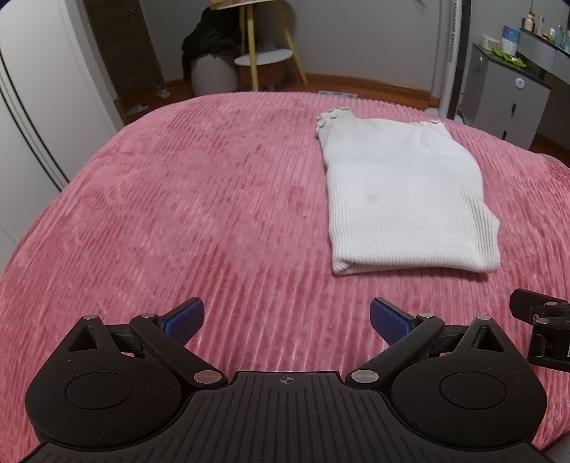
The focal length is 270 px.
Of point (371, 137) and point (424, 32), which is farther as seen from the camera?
point (424, 32)

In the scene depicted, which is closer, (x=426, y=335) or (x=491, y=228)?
(x=426, y=335)

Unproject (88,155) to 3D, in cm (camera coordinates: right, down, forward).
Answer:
(-104.4, -42.7, 107.8)

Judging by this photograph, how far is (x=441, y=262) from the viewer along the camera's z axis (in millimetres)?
234

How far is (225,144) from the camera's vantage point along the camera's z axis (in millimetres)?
439

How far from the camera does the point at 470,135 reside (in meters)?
0.388

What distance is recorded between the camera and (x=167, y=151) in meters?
0.456

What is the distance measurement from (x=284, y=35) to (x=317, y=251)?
5.804 ft

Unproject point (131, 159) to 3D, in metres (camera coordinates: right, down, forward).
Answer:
(-0.315, -0.155, 0.464)

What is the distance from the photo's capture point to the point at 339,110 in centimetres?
38.8

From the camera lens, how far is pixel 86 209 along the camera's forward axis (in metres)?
0.396

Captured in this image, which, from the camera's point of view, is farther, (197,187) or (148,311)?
(197,187)

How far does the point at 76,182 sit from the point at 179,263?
42.1 cm

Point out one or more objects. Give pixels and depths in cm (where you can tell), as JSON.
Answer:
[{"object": "pink bedspread", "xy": [177, 213], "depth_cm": 35.9}, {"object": "white wardrobe", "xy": [32, 106]}]

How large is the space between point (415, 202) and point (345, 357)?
0.177 m

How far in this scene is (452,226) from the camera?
0.801ft

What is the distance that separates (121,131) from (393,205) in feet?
2.246

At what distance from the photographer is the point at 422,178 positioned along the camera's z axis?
0.285 metres
